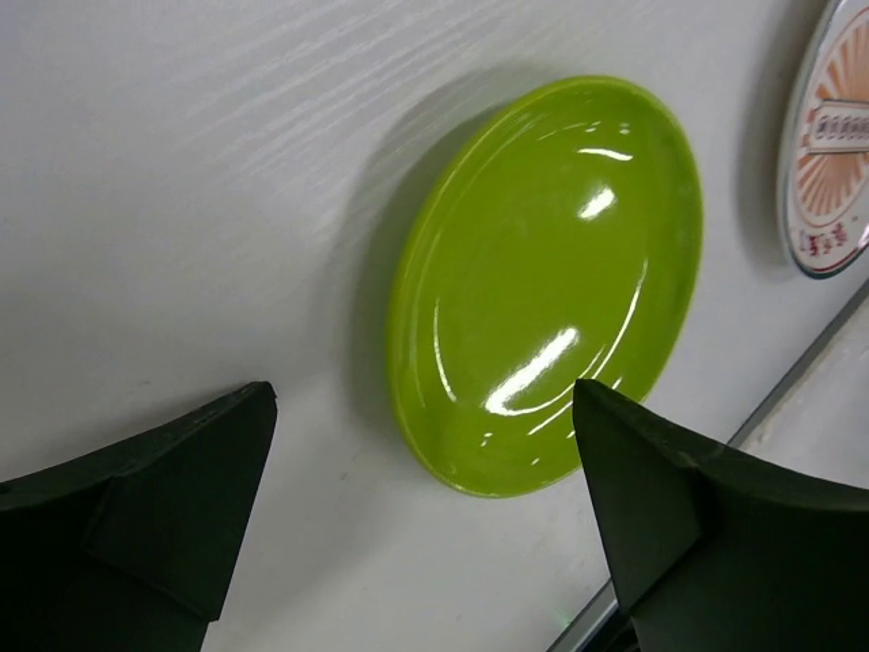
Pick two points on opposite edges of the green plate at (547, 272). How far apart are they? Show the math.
Actual size ~ 14.5 cm
Edges: (464, 490), (623, 81)
Size in the image = sqrt((623 - 464)**2 + (490 - 81)**2) = 439 px
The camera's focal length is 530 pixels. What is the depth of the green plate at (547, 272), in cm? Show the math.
Depth = focal length * actual size / size in the image = 530 * 14.5 / 439 = 17.5 cm
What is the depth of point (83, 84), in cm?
10.4
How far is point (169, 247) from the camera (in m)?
0.123
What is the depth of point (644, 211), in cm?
20.6
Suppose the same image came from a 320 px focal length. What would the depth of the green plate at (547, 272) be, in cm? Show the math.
Depth = focal length * actual size / size in the image = 320 * 14.5 / 439 = 10.6 cm
